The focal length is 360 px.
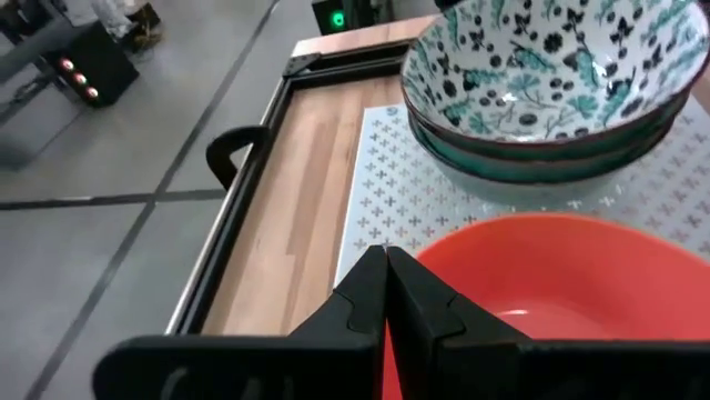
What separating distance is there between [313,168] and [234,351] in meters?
0.446

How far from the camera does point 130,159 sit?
2327 mm

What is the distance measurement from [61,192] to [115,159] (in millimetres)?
376

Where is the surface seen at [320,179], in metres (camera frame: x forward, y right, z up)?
(0.456, -0.048, 0.030)

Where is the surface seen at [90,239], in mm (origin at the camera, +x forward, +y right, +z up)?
(1894, -1423, -192)

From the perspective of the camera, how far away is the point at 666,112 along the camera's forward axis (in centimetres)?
13.5

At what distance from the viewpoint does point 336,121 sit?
20.76 inches

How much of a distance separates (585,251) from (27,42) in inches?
165.89

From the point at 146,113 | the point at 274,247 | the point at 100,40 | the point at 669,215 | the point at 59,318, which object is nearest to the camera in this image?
the point at 669,215

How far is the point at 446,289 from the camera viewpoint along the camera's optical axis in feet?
0.252

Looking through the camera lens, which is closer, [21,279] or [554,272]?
[554,272]

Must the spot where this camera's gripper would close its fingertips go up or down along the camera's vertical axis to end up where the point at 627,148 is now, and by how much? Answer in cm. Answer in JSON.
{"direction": "up", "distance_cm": 4.0}

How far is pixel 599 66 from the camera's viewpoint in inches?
7.34

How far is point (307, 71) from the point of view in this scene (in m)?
0.630

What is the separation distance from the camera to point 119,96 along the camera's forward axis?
315.8 centimetres

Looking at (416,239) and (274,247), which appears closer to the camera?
(416,239)

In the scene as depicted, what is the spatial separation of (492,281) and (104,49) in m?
3.882

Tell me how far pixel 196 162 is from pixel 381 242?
213.8 centimetres

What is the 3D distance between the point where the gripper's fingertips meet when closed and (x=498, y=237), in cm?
5.3

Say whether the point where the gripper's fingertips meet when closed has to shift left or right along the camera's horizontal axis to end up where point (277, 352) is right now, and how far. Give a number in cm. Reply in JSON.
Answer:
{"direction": "left", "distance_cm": 1.8}

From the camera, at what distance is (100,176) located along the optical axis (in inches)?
90.09

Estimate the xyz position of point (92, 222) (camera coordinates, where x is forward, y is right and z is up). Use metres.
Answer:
(1.983, -1.477, -0.108)

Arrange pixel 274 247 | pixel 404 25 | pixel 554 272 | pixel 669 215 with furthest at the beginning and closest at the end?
pixel 404 25
pixel 274 247
pixel 669 215
pixel 554 272

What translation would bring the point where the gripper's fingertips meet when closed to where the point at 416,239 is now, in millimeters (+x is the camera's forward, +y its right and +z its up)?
(92, 23, -1)

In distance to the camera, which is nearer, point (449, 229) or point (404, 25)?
point (449, 229)

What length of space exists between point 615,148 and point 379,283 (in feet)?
0.382

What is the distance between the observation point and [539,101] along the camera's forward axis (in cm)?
20.8
